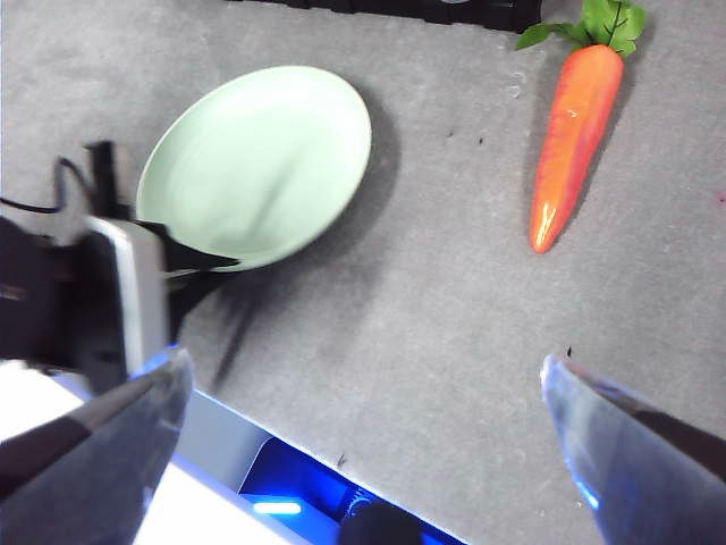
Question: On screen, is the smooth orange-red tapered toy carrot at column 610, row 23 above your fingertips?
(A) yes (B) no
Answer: A

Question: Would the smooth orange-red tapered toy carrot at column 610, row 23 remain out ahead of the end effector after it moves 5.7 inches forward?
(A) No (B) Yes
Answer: B

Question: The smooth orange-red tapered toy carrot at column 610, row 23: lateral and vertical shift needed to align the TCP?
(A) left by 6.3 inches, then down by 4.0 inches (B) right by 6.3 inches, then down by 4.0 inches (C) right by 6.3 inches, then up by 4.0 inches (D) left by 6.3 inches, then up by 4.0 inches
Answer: C

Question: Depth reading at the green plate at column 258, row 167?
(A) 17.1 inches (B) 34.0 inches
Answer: A

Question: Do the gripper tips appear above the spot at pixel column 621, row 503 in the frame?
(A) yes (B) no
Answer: A

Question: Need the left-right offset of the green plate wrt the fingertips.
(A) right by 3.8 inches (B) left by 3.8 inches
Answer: B

